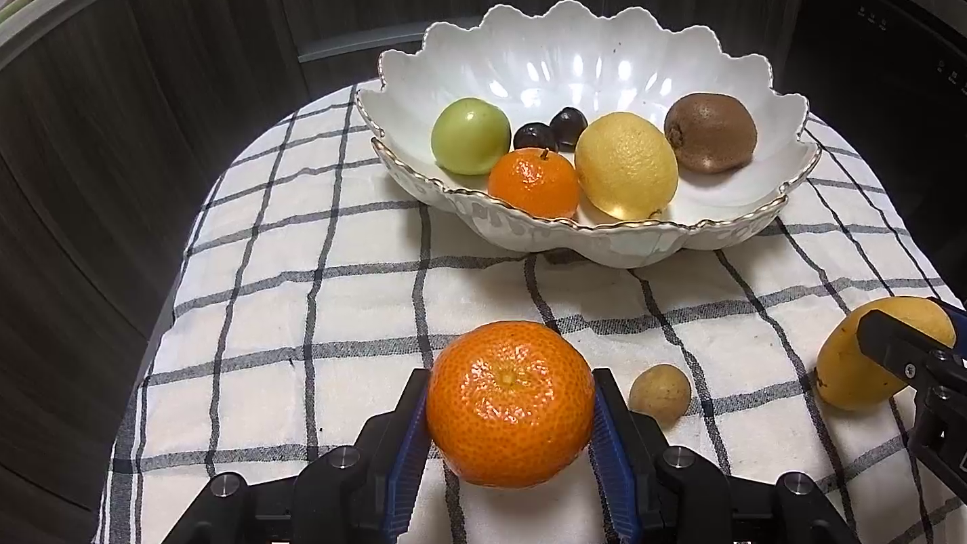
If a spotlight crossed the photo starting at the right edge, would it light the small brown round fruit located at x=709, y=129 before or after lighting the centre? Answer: before
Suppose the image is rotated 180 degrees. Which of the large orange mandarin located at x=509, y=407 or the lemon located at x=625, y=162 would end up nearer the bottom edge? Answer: the lemon
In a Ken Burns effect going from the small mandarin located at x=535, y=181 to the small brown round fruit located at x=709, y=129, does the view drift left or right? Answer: right
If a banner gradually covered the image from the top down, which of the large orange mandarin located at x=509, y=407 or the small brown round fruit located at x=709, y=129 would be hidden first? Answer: the small brown round fruit
